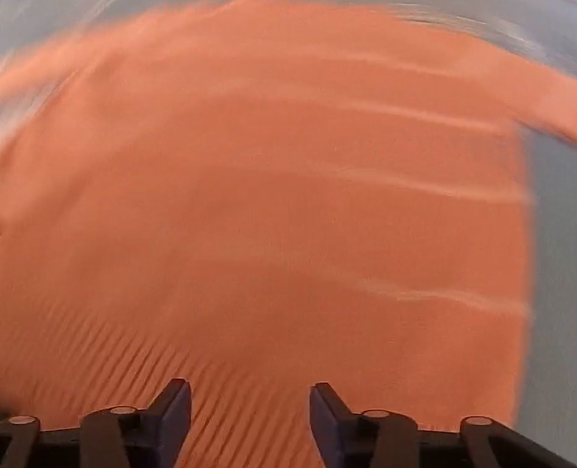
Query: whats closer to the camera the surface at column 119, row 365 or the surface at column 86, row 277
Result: The surface at column 119, row 365.
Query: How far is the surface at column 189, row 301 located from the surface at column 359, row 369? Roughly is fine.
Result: Approx. 4 inches.
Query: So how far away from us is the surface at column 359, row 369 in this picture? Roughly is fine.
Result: Approx. 9 inches.
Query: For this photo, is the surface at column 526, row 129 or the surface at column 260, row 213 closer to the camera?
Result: The surface at column 260, row 213.
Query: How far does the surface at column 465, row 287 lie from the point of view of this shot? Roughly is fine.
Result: Approx. 10 inches.
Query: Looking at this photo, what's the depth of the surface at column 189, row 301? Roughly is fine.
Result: Approx. 10 inches.
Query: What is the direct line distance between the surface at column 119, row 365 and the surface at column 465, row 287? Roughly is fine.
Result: Approx. 8 inches.
